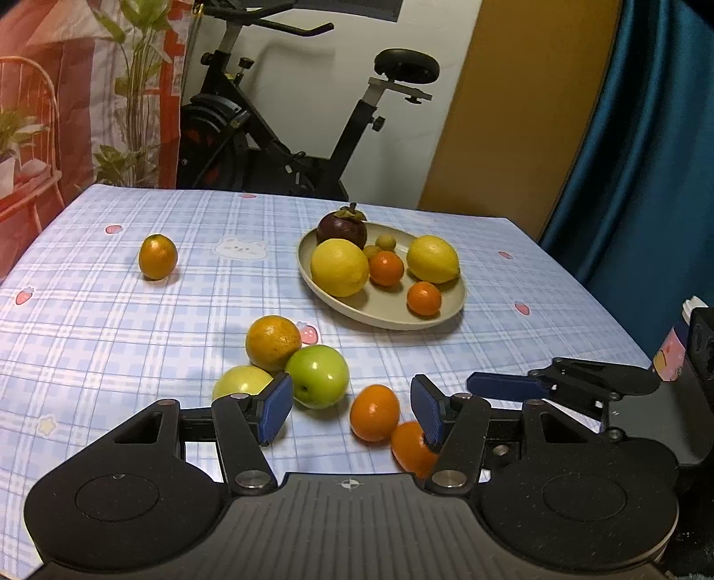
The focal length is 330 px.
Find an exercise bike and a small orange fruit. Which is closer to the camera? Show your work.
Exercise bike: at (217, 158), depth: about 108.5 cm
Small orange fruit: at (375, 408), depth: about 21.5 cm
Depths: 21.5 < 108.5
Closer: small orange fruit
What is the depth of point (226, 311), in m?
0.29
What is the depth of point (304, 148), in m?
1.29
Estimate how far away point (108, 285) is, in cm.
27.4
